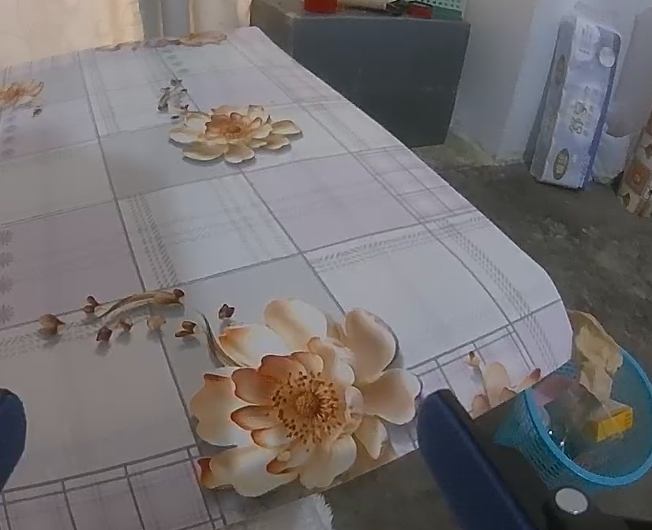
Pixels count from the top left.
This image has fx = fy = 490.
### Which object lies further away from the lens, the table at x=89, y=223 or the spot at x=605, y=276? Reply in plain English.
Of the table at x=89, y=223 and the spot at x=605, y=276, the one with the larger depth is the spot at x=605, y=276.

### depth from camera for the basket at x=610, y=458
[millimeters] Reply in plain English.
Relative to the camera, the basket at x=610, y=458 sits at a depth of 571 millimetres.

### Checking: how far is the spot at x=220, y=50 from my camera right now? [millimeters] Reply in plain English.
Looking through the camera, the spot at x=220, y=50 is about 540 millimetres away.

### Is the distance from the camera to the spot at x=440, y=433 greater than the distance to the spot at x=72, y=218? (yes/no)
no

